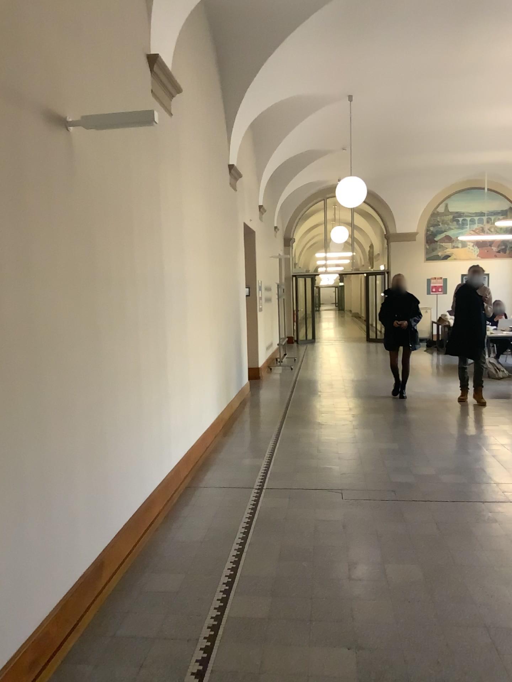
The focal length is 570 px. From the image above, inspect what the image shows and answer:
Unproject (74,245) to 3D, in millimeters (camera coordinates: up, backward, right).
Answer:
(427, -2736, -869)

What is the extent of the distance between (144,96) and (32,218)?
187 cm

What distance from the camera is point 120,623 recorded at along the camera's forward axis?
8.79ft

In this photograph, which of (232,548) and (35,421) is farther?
(232,548)

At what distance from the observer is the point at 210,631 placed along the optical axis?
260 centimetres

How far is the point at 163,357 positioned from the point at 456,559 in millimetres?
2374

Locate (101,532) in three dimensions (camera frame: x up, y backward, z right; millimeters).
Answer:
(-1054, -2998, -811)

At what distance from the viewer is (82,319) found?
282 centimetres

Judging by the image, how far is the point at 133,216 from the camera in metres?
3.58

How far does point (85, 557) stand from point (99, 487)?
0.34 meters

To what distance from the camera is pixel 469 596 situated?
9.31 ft

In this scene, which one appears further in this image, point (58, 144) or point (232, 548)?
point (232, 548)

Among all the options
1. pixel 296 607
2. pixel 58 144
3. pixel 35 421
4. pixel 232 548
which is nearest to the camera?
pixel 35 421

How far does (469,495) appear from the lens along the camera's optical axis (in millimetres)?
4168

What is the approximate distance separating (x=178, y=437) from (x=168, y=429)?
39 centimetres

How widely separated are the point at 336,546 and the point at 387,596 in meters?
0.61

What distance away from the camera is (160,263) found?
13.8 ft

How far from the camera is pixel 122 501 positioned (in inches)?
132

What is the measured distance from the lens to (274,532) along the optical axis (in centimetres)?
365

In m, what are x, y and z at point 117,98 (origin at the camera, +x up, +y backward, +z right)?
(1.39, -3.36, -0.82)

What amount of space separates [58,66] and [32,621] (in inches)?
94.7

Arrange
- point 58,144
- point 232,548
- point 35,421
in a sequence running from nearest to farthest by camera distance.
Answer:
1. point 35,421
2. point 58,144
3. point 232,548
